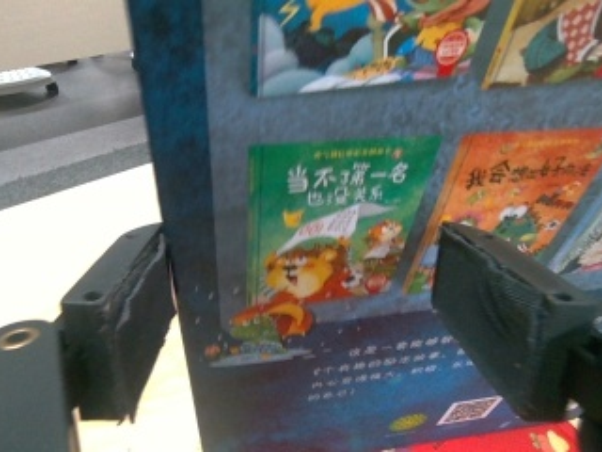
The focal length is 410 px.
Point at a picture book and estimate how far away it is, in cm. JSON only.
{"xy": [333, 44], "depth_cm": 6.8}
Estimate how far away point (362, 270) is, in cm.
10.3
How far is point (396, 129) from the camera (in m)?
0.080
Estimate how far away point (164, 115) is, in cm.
7.1
